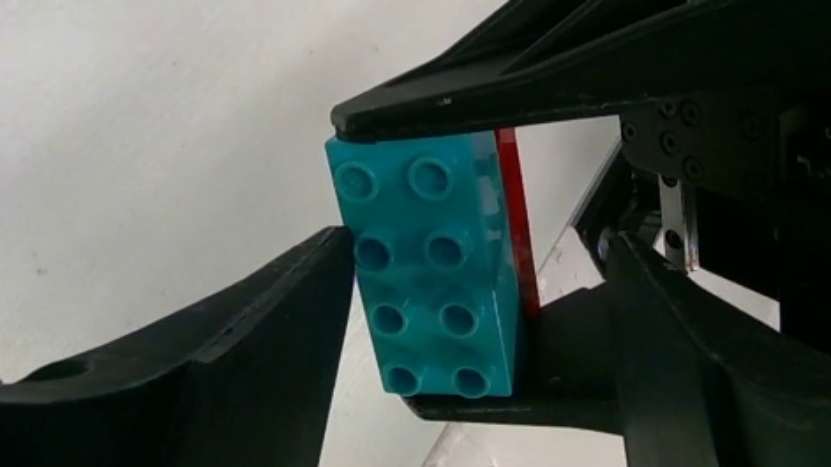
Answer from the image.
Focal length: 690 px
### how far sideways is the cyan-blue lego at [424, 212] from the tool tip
1.0 centimeters left.

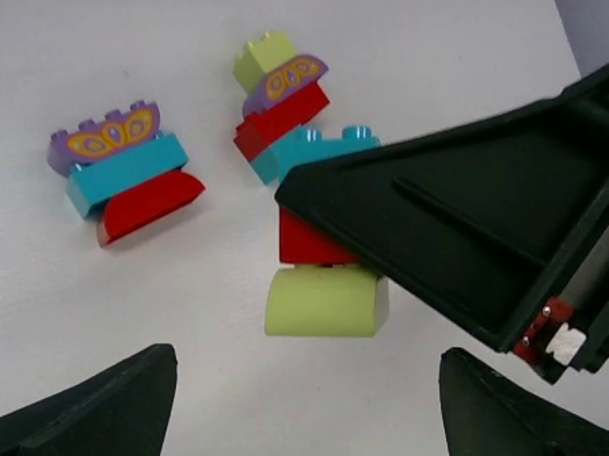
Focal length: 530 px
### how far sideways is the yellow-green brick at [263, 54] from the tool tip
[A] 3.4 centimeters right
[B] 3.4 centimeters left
B

